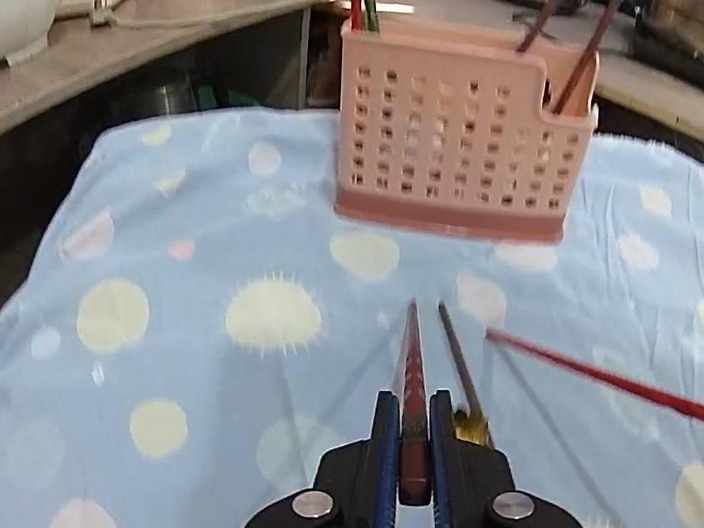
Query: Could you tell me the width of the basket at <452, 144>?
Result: 181 mm
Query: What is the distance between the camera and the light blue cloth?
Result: 294 mm
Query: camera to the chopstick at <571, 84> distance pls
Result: 362 mm
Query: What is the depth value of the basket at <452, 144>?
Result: 352 mm
